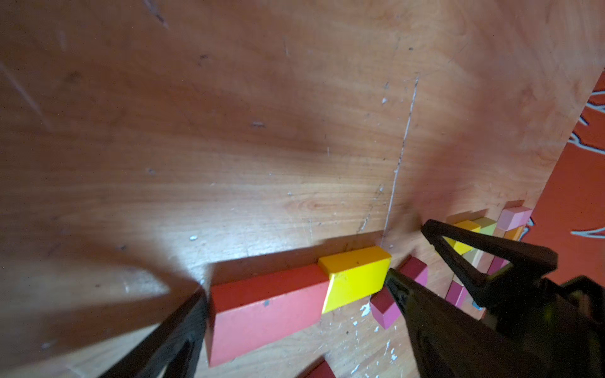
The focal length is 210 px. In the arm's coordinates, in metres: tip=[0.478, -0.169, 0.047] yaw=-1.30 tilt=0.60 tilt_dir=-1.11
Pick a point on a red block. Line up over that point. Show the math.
Red block: at (265, 307)
Going straight down, the gripper lands at: (290, 281)
Gap right in the picture ~ -0.016 m
Gap up in the picture ~ -0.004 m
Picture right, in the arm's axes = (cos(yaw), sin(yaw)) = (cos(-1.30), sin(-1.30)) = (0.267, -0.964)
Picture up, in the arm's axes = (-sin(yaw), cos(yaw)) = (0.964, 0.267)
Move = gap right * picture right + gap up * picture up = -0.016 * (0.267, -0.964) + (-0.004) * (0.964, 0.267) = (-0.008, 0.014) m
New position = tip + move = (0.478, -0.169) + (-0.008, 0.014) = (0.470, -0.155) m
Length of the move = sqrt((-0.008)**2 + 0.014**2) = 0.016 m
Lined up already (within 0.02 m)? 0.016 < 0.02, so yes
